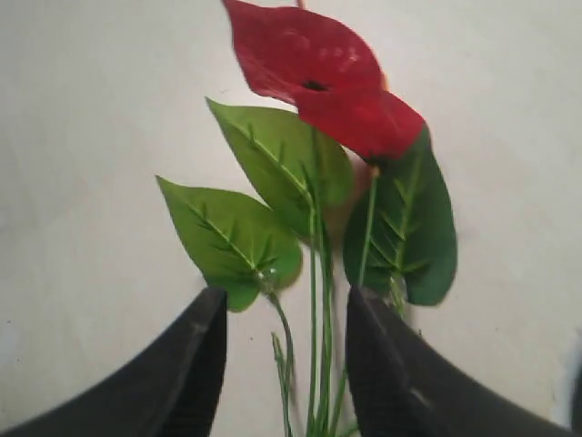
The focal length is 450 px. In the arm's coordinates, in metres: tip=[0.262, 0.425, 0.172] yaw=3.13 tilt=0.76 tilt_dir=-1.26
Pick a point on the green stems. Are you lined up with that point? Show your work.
Green stems: pixel (326, 356)
Going straight down, the gripper lands at: (366, 348)
Gap right in the image ≈ -0.025 m
Gap up in the image ≈ -0.004 m
Image right, in the arm's axes = (cos(yaw), sin(yaw)) = (cos(3.13), sin(3.13)) = (-1.000, 0.012)
Image up, in the arm's axes = (-sin(yaw), cos(yaw)) = (-0.012, -1.000)
Move = gap right × image right + gap up × image up = -0.025 × (-1.000, 0.012) + (-0.004) × (-0.012, -1.000) = (0.025, 0.004) m
Target = tip + move = (0.262, 0.425) + (0.025, 0.004) = (0.287, 0.429) m
Distance to move = √(0.025² + 0.004²) = 0.025 m
Lined up (within 0.02 m)? 0.025 ≥ 0.02, so no
